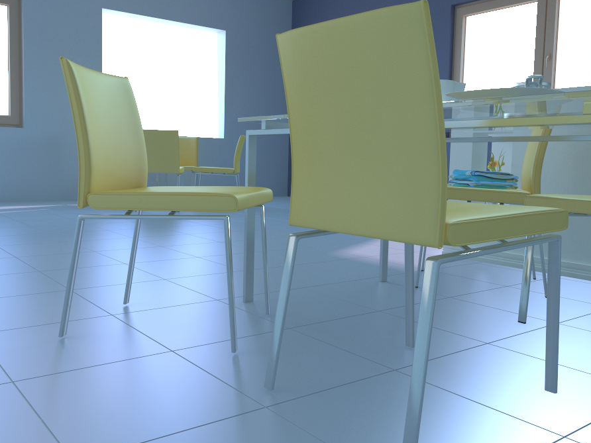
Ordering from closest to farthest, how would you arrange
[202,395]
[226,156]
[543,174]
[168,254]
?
[202,395] < [543,174] < [168,254] < [226,156]

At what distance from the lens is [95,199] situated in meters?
1.43

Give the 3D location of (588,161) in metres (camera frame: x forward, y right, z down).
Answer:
(2.43, 1.21, -0.25)

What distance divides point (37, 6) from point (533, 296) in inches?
211

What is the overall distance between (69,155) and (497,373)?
5446 millimetres

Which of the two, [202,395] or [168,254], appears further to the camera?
[168,254]

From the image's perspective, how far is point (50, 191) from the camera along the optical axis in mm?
5837

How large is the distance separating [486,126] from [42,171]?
5.44m

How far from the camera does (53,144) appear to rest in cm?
581

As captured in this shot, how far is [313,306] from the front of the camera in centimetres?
187

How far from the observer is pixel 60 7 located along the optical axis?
5.72m

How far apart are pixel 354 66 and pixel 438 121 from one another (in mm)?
171

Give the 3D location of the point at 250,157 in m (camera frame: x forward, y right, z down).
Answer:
(1.86, -0.14, -0.20)

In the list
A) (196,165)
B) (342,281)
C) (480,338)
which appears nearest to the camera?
(480,338)

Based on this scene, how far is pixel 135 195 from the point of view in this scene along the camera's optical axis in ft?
4.61

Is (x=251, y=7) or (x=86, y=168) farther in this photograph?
(x=251, y=7)

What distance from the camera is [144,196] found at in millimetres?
1401

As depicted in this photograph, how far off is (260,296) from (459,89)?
0.93 m

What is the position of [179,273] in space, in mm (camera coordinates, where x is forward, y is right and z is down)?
(2361, -467, 207)

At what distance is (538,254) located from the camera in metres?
2.62

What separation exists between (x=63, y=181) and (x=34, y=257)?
139 inches

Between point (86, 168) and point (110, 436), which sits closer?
point (110, 436)

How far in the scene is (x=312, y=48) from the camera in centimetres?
102
